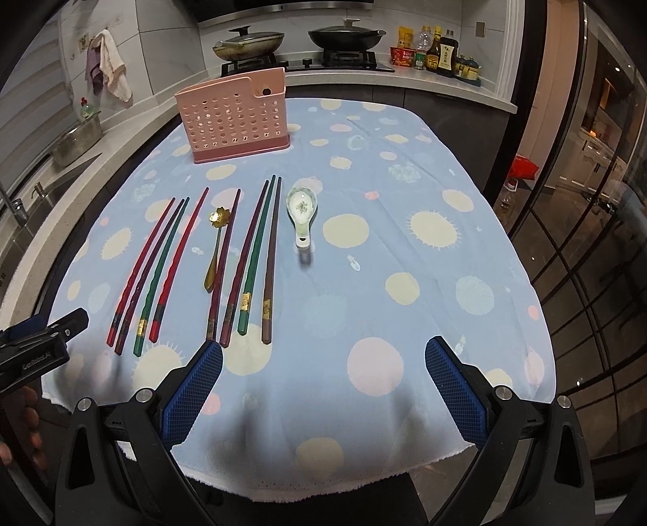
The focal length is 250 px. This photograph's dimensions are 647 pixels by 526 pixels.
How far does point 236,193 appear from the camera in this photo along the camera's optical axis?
32.1 centimetres

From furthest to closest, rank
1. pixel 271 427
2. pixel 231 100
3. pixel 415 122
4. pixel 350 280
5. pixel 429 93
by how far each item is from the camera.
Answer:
pixel 429 93
pixel 415 122
pixel 231 100
pixel 350 280
pixel 271 427

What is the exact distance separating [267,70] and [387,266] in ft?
1.261

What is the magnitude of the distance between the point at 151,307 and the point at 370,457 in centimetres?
24.8

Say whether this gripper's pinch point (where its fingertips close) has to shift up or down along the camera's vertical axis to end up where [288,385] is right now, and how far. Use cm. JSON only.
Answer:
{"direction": "down", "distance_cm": 5.1}

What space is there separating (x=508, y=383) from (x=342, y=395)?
15.4 centimetres

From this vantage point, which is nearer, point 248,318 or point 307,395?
point 307,395

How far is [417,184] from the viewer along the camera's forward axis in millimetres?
333

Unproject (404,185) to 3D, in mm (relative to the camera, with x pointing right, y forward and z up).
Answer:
(112, 329, 123)

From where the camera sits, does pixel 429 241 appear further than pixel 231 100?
No

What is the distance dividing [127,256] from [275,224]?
214 mm

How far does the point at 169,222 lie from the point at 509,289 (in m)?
0.434

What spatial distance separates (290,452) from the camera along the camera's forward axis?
5.74 inches

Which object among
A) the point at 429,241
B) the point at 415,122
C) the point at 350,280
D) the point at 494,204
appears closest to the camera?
the point at 350,280

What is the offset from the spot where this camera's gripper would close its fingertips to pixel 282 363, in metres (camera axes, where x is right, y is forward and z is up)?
(-0.036, 0.060, -0.036)

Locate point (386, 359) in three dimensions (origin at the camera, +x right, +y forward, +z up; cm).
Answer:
(5.0, 19.0, -7.1)

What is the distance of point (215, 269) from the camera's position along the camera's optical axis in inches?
9.66

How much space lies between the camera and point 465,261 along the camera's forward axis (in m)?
0.249

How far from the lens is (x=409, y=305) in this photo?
0.719ft

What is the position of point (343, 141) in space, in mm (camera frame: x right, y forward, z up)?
(33, 410, 235)

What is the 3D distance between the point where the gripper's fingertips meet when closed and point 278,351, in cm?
8.2

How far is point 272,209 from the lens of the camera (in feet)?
0.981

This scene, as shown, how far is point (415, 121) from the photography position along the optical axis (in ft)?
1.656

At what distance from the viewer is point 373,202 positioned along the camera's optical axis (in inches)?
11.99

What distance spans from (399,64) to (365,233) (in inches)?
46.84

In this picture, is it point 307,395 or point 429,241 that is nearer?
point 307,395

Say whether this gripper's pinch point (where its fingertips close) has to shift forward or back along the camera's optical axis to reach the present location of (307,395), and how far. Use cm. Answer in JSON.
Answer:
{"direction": "forward", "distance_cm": 4.5}
